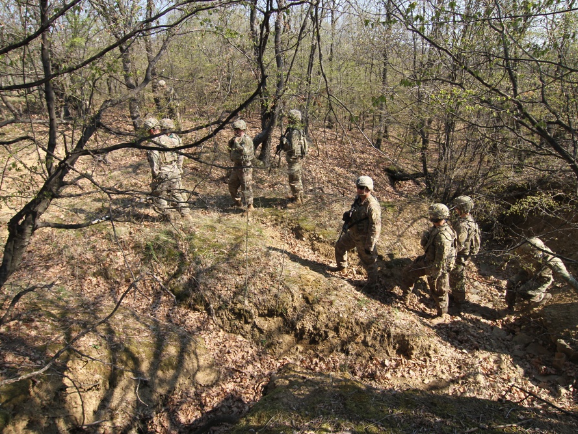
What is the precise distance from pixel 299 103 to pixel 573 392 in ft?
25.6

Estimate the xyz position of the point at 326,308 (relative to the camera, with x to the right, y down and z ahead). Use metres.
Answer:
(0.69, 1.69, 7.00)

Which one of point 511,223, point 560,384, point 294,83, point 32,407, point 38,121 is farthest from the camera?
point 511,223

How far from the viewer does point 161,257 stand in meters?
7.67

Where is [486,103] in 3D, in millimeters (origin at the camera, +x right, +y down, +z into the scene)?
(3825, -2195, 7332)

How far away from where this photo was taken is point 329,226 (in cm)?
935

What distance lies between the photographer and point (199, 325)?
6.96 meters

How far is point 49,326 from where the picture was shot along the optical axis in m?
5.93

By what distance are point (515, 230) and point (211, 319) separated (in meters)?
8.56

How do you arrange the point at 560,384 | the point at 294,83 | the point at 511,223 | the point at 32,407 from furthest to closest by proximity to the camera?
the point at 511,223
the point at 294,83
the point at 560,384
the point at 32,407

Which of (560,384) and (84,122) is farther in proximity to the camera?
(560,384)

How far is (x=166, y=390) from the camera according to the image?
19.5ft

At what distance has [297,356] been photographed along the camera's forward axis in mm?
6729

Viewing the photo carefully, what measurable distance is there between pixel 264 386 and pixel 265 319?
1.21 m

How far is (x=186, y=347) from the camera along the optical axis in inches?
254

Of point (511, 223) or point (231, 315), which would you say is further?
point (511, 223)

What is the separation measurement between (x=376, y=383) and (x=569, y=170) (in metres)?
4.75

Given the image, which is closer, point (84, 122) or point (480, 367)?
point (84, 122)

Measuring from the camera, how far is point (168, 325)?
6.82 m

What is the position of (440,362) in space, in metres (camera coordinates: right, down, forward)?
(2.59, 2.48, 6.47)

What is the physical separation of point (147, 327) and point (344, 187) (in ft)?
23.1

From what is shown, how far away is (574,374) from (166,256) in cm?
750

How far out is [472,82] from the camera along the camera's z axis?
8.76 metres
